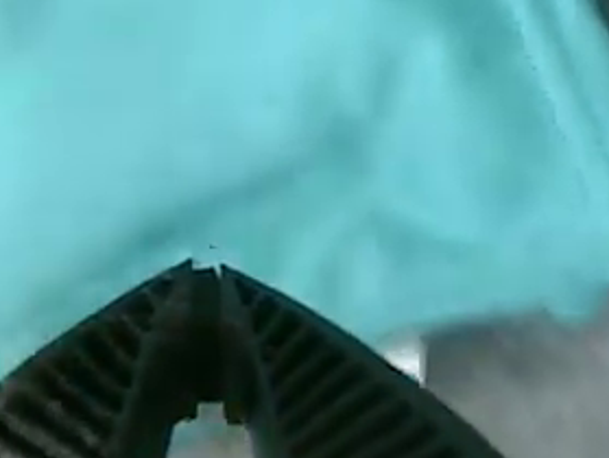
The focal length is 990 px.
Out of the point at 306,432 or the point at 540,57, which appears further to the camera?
the point at 540,57

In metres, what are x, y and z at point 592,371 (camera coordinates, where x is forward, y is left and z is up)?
(0.215, -0.060, -0.030)

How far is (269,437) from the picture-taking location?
0.341ft

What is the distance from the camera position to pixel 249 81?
0.22 meters

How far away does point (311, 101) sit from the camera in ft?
0.70

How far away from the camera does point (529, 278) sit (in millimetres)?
207

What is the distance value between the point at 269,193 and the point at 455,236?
1.70 inches

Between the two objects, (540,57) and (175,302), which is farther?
(540,57)

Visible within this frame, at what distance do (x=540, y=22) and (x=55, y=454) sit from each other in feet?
0.45

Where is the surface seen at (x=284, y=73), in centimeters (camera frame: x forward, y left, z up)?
(21.6, 0.4, 3.4)

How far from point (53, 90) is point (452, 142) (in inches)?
3.96

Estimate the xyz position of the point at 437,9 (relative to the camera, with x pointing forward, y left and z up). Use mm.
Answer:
(202, -28, 45)

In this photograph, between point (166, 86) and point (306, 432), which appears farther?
point (166, 86)

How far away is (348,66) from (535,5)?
4.0 cm

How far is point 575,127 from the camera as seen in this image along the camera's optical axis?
198 mm

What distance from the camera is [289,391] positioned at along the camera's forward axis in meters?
0.11

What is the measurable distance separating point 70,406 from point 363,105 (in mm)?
123

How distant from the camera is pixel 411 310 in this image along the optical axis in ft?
0.71

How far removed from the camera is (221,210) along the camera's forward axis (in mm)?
230

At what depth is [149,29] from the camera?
228mm

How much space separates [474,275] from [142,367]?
11.5 cm
